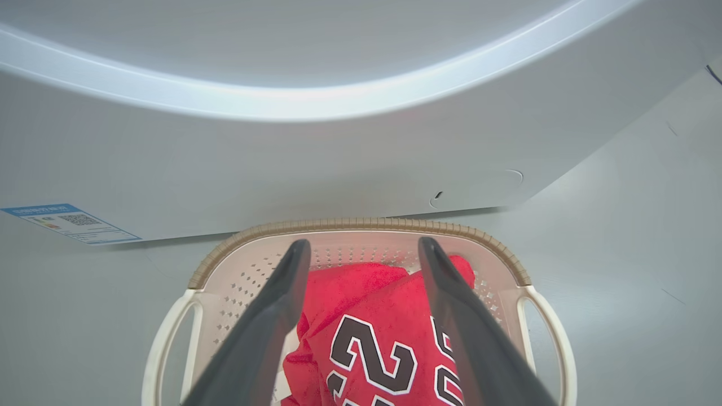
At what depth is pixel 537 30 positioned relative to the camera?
0.155 metres

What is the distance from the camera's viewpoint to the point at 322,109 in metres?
0.182

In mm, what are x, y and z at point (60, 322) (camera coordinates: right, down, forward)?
(-345, 116, 298)

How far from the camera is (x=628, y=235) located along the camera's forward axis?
42.8 cm

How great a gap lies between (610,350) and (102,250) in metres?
0.662

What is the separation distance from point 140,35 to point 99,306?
32.3 centimetres

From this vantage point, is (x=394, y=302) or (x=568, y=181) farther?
(x=568, y=181)

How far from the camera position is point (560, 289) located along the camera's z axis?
0.379 metres

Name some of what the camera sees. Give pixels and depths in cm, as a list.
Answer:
- blue label [67,221]: 25.2 cm
- jersey [373,339]: 21.2 cm

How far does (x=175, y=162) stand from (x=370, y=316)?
0.623 feet

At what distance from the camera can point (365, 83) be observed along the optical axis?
0.575ft

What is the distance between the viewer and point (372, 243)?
0.816 ft

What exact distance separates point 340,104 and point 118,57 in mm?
124

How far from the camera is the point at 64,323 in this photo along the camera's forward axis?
0.977 feet

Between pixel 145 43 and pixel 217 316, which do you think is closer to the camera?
pixel 145 43

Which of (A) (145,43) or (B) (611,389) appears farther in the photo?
(B) (611,389)

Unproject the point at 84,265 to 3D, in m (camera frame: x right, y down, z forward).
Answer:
(-0.338, 0.055, 0.323)

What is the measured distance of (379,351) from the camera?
8.19 inches
